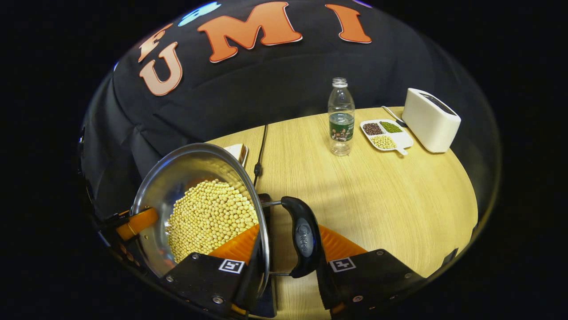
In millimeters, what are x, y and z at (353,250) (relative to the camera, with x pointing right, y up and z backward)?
(50, -72, -76)

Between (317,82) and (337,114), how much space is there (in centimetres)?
33.9

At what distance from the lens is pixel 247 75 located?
43.9 cm

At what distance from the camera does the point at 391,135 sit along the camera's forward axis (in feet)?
1.123

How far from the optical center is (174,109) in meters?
0.487

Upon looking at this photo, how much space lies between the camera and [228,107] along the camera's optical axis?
55.2cm

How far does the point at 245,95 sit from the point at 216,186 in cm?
48.4

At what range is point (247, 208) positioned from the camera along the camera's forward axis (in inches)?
6.78

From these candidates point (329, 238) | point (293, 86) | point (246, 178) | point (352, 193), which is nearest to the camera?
point (329, 238)

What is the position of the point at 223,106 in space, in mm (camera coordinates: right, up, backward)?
(-274, 291, -544)

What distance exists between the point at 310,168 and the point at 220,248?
311 millimetres

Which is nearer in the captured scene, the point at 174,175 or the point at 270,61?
the point at 174,175

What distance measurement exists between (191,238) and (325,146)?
419mm

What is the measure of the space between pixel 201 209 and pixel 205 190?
0.123 feet

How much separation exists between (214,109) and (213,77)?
0.174m

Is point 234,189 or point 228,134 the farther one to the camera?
point 228,134

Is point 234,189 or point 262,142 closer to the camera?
point 234,189

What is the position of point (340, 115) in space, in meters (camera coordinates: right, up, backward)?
(0.120, 0.118, -0.273)

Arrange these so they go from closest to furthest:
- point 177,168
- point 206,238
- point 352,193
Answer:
point 206,238 < point 177,168 < point 352,193

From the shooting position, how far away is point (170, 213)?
7.43 inches

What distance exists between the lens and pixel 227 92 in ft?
1.617

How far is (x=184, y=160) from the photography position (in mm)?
184

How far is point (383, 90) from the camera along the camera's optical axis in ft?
1.570
